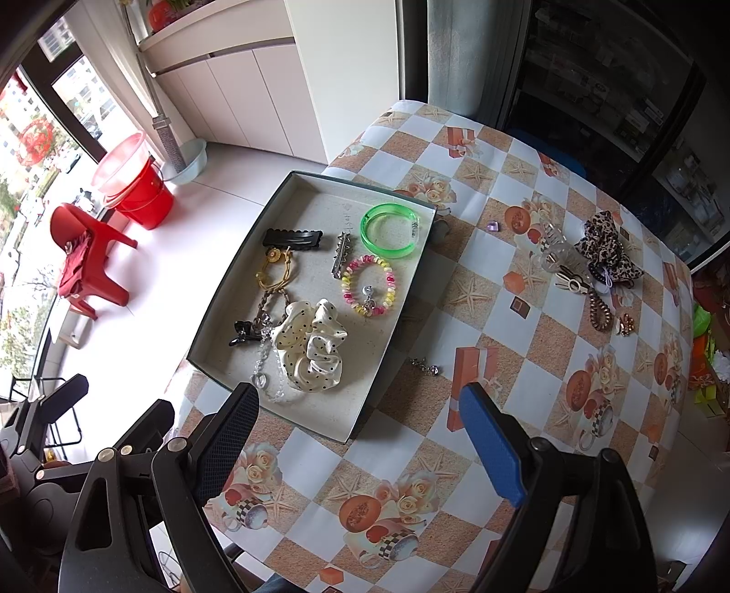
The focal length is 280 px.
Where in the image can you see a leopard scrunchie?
(604,251)

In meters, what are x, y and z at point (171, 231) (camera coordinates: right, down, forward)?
(-0.926, -0.398, 1.135)

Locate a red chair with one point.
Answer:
(91, 257)

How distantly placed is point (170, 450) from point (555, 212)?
1.610 ft

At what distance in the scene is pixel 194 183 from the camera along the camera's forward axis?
122.0 cm

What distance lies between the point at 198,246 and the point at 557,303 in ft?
4.174

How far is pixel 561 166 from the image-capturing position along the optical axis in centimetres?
36.3

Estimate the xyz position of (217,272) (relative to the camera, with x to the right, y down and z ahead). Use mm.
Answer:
(-564, -158, 1027)

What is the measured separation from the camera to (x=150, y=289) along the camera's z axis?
1.044 meters

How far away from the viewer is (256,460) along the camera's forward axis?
0.902 feet

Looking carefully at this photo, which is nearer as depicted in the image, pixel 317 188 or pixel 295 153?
pixel 317 188

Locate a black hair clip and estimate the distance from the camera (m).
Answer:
[293, 238], 0.341 m

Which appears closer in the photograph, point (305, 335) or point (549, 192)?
point (305, 335)

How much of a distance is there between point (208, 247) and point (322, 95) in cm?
81.0

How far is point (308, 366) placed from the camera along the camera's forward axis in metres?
0.279

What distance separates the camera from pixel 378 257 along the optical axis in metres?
0.321

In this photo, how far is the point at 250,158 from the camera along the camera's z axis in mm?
1195

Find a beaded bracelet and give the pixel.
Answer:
(369,284)

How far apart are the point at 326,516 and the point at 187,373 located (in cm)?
24.7

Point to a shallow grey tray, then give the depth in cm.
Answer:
(320, 192), 37.0 cm

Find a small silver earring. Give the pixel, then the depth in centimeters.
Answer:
[425,366], 29.0 centimeters

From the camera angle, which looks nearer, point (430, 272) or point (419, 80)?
point (430, 272)

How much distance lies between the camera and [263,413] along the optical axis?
29.1 centimetres
